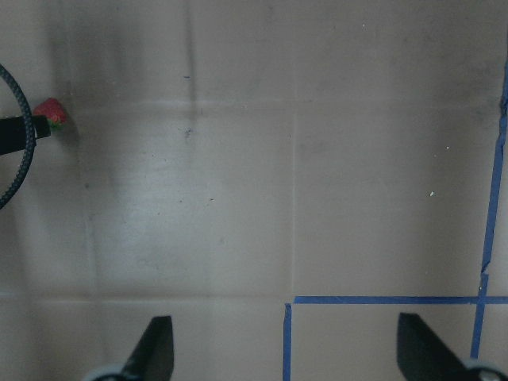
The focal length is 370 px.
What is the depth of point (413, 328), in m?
0.132
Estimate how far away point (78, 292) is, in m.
0.469
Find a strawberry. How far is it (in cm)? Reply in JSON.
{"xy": [50, 107], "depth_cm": 41.2}
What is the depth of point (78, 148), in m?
0.431
